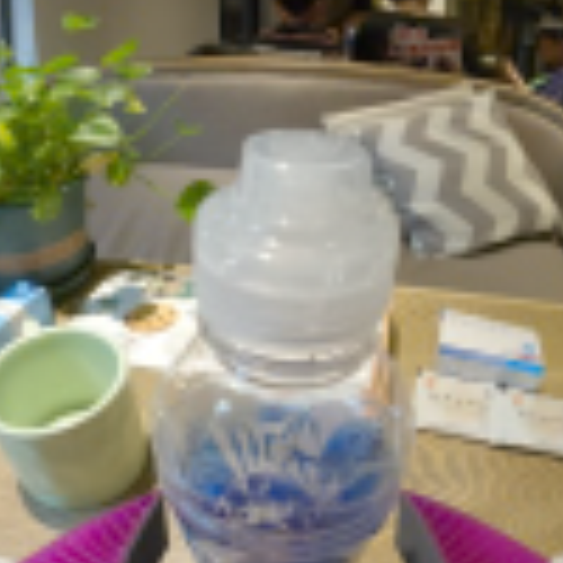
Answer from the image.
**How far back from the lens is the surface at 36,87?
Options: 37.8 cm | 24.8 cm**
37.8 cm

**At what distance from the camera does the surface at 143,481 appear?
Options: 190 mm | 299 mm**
299 mm

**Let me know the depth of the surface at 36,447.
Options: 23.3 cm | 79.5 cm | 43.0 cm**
23.3 cm

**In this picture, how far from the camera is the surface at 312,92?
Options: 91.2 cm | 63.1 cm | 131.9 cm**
131.9 cm

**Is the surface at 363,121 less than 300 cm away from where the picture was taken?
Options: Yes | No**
Yes

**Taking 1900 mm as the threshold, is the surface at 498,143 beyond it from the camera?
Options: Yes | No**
No

